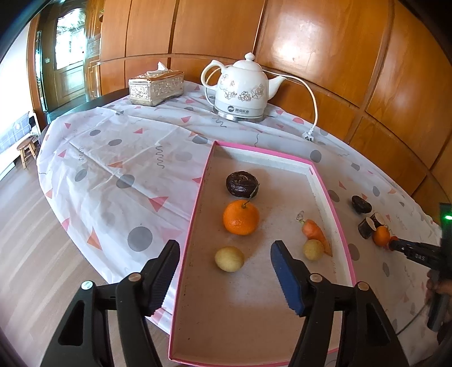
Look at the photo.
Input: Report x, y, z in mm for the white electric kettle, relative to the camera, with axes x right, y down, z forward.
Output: (48, -268, 376)
